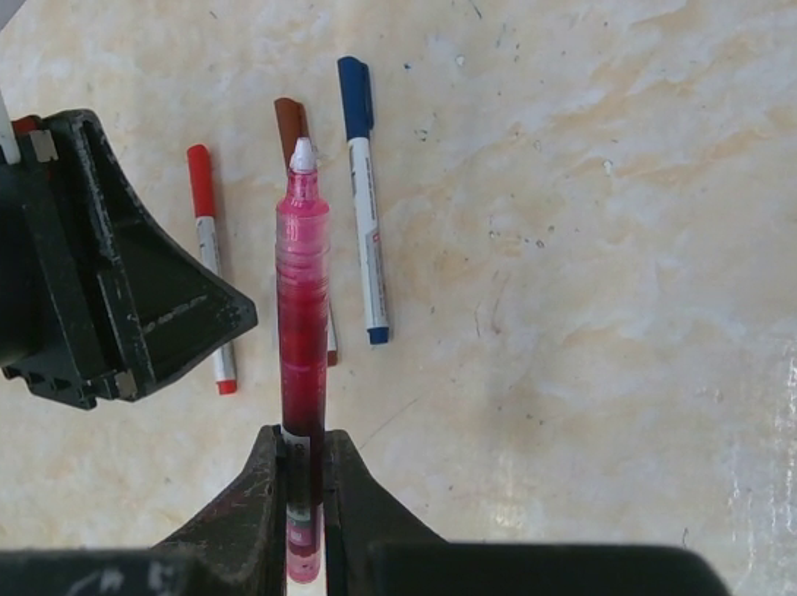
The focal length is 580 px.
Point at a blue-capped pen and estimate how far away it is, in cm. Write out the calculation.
Location: (353, 72)
Endpoints: (352, 58), (383, 342)
Size in pixels = √((383 − 352)² + (342 − 58)²) = 286 px
Physical size ≈ 13.9 cm
Depth = focal length × physical size ÷ size in pixels = 580 × 13.9 ÷ 286 = 28.2 cm
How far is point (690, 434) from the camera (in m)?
0.22
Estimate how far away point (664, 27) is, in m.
0.22
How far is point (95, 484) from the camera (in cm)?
37.2
